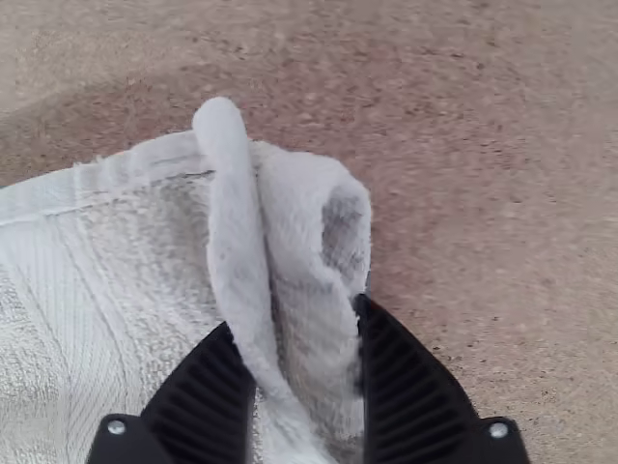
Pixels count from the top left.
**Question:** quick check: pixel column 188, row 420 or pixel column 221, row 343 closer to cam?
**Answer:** In the depth comparison of pixel column 188, row 420 and pixel column 221, row 343, the closer one is pixel column 188, row 420.

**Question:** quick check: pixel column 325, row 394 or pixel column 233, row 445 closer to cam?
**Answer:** In the depth comparison of pixel column 325, row 394 and pixel column 233, row 445, the closer one is pixel column 233, row 445.

